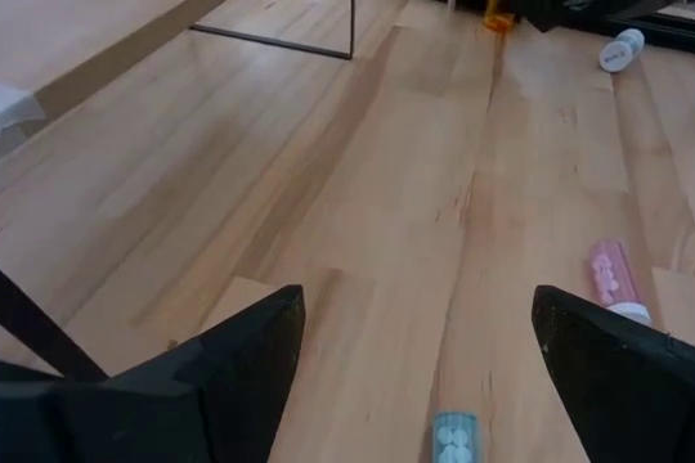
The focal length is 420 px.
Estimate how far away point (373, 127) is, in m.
0.39
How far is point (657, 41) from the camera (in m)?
0.59
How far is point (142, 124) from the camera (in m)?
0.36
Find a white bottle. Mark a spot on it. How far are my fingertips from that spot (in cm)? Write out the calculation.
Where the fingertips would meet: pixel (424, 308), depth ~ 11.0 cm
White bottle: pixel (624, 46), depth ~ 50.6 cm
Ahead = object depth - fingertip depth = 50.6 - 11.0 = 39.6 cm
Right of the fingertips ~ 28.3 cm
Down from the fingertips ~ -25.1 cm
Total distance = sqrt(ahead**2 + right**2 + down**2) = sqrt(39.6**2 + 28.3**2 + (-25.1)**2) = 54.8 cm
